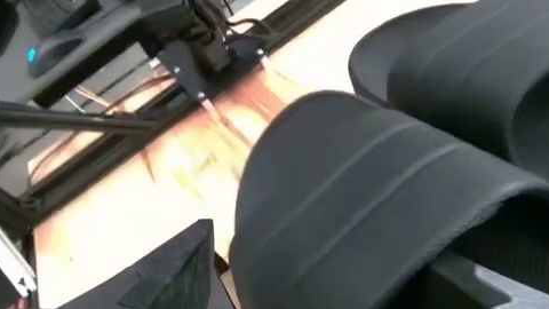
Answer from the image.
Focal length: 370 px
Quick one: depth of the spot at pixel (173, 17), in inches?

18.1 in.

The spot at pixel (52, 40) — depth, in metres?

0.789 m.

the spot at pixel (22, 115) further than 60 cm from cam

No.

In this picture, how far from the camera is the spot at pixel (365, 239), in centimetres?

8.8 cm.

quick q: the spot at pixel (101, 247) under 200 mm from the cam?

No.

